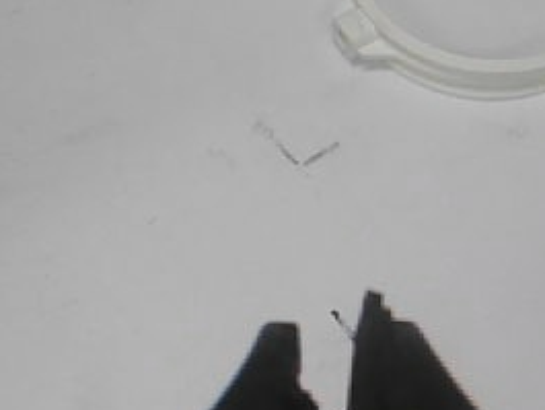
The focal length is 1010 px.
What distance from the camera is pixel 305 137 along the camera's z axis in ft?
1.313

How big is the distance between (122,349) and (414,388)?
10.81 inches

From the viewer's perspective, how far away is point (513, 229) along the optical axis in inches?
14.86

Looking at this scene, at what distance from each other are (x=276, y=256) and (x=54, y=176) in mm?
94

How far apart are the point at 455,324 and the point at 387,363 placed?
26.2 cm

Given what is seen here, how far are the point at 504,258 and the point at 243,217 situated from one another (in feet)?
0.327

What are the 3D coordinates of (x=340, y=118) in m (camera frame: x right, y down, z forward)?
(0.027, -0.035, 0.403)

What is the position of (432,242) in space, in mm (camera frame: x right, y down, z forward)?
(60, 14, 377)

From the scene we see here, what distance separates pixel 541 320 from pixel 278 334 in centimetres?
25.9

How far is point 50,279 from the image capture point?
380mm

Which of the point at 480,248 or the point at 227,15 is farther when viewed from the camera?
the point at 227,15

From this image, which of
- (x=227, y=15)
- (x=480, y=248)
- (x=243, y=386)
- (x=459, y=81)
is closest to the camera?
(x=243, y=386)

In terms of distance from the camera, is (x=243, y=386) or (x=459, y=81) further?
(x=459, y=81)

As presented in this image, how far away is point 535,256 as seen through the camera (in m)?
0.372

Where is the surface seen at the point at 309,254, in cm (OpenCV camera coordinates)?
(1.4, 1.8, 37.8)

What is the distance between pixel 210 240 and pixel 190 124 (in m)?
0.052

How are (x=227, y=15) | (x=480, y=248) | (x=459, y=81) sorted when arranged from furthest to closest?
(x=227, y=15), (x=459, y=81), (x=480, y=248)

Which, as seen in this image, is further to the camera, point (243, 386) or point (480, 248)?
point (480, 248)

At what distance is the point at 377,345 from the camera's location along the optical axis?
0.114 m

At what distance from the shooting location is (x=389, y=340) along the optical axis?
0.375ft

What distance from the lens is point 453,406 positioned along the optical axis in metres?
0.099

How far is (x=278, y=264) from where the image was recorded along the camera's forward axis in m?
0.377

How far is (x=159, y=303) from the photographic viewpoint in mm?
373
